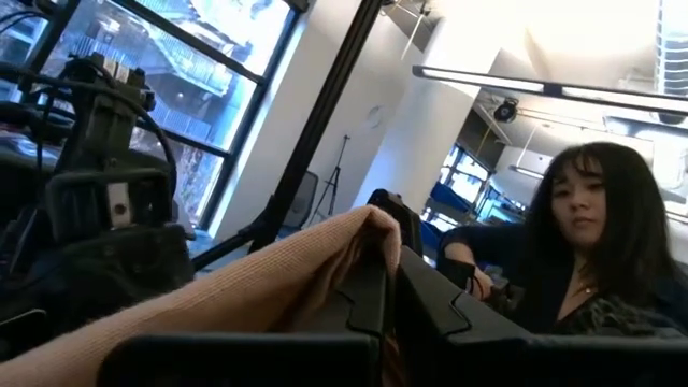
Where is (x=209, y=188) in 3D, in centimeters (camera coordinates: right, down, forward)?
(-141.8, -8.9, 356.6)

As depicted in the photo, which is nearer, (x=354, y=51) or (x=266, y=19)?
(x=354, y=51)

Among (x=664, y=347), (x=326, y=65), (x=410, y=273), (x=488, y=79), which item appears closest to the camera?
(x=664, y=347)

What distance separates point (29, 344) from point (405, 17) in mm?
4052

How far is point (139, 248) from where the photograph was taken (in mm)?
203

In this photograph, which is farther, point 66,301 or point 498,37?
point 498,37

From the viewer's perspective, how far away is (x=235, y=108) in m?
3.410

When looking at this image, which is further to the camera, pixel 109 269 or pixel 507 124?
pixel 507 124

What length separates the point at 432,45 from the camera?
354.8 centimetres

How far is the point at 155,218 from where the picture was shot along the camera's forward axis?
0.736ft

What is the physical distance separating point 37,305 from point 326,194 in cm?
359.6

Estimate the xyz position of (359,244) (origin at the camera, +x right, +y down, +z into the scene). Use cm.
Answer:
(0.3, 1.3, 9.6)

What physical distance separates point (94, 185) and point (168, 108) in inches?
133.22

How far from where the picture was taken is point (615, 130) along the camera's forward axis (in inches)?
148.87

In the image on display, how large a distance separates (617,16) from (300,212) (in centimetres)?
309.0

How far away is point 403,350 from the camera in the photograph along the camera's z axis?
8.6 centimetres

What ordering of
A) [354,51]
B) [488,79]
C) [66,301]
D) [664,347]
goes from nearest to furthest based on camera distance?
[664,347] < [66,301] < [354,51] < [488,79]

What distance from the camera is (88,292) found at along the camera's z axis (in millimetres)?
184

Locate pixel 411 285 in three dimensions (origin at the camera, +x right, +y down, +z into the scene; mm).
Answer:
(14, 20, 78)

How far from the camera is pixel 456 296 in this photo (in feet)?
0.230

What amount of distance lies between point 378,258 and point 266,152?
11.538ft

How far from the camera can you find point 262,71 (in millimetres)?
3408

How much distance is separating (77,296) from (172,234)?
56 millimetres
